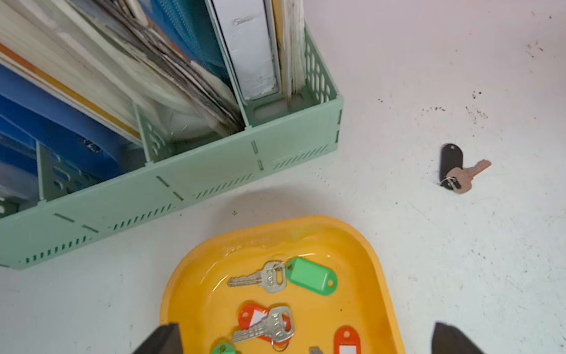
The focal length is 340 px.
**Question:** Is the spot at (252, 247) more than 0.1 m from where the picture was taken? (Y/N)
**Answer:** Y

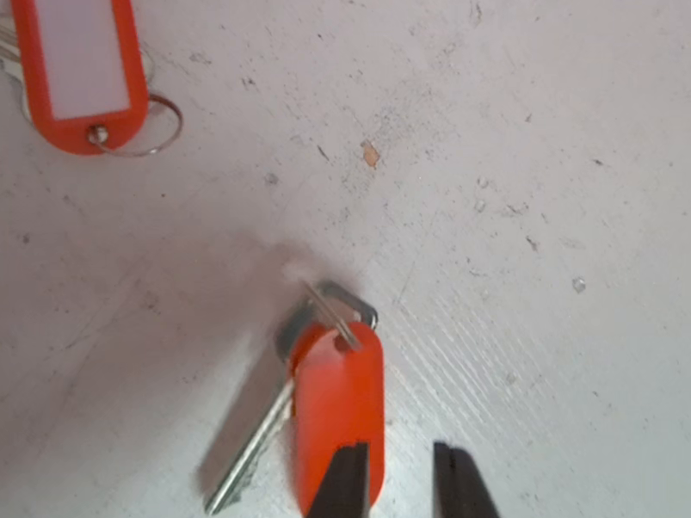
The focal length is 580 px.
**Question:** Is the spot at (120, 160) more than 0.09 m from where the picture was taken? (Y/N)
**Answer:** Y

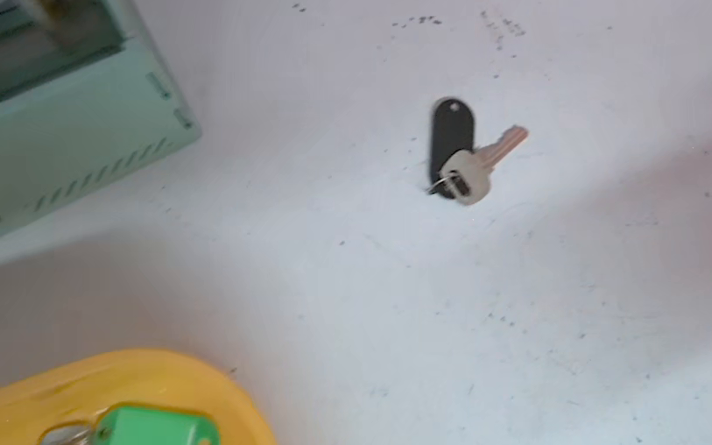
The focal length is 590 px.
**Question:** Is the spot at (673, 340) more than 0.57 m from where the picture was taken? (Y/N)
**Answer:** N

